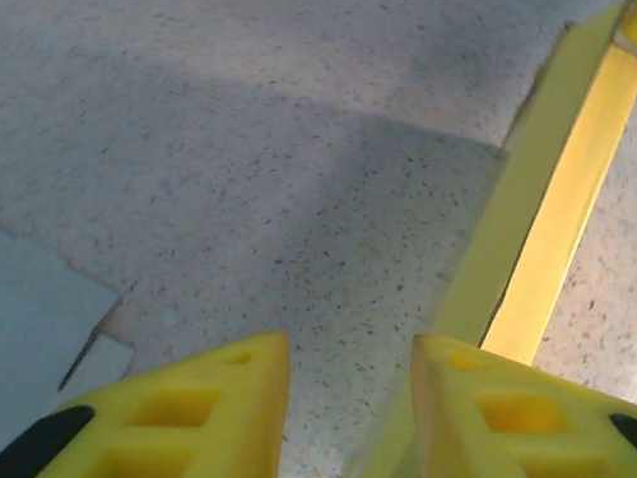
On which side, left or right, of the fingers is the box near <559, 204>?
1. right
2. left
1
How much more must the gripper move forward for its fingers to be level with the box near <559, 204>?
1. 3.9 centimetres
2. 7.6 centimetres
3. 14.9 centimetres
2
